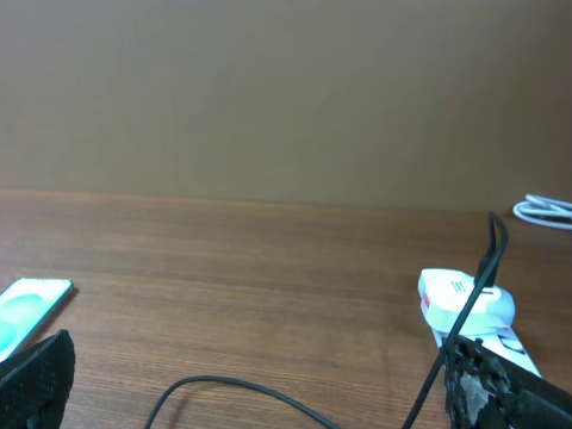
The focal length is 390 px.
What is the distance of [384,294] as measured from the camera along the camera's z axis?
430 mm

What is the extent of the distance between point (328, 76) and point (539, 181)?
14.13 inches

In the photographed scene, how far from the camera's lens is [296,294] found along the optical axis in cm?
42.2

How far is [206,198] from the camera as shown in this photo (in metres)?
0.65

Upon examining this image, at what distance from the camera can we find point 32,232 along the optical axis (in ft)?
1.71

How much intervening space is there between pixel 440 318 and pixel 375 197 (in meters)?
0.32

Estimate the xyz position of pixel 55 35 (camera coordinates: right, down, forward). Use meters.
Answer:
(-0.347, -0.270, 0.554)

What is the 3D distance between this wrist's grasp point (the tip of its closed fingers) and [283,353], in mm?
265

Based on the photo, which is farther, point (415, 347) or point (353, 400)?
point (415, 347)

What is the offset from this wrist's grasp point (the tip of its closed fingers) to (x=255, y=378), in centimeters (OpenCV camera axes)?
(-1.9, 10.1, 22.3)

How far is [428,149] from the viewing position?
59.8 cm

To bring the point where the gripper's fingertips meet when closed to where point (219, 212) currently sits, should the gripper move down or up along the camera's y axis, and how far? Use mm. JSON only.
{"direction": "up", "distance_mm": 37}

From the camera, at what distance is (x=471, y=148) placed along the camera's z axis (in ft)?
1.95

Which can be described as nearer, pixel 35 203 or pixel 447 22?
pixel 447 22

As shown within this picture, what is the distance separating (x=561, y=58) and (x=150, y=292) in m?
0.60

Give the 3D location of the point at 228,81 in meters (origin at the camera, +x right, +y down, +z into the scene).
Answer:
(-0.087, -0.198, 0.571)

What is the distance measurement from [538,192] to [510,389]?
0.65 metres

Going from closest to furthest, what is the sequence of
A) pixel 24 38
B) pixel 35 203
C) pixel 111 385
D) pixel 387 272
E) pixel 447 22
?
pixel 111 385, pixel 387 272, pixel 447 22, pixel 24 38, pixel 35 203

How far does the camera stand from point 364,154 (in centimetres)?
60.7

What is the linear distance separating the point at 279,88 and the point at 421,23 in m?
0.21

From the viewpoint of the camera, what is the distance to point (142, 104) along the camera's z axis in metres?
0.59

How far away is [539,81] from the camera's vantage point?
21.56 inches

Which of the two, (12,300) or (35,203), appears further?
(35,203)

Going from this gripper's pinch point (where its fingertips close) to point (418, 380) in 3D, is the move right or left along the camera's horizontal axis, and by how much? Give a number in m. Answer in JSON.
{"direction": "right", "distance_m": 0.116}

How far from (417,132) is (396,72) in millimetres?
95

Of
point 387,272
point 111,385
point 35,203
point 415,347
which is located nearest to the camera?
point 111,385

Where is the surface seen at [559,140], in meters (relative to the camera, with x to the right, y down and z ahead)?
(0.394, -0.108, 0.580)
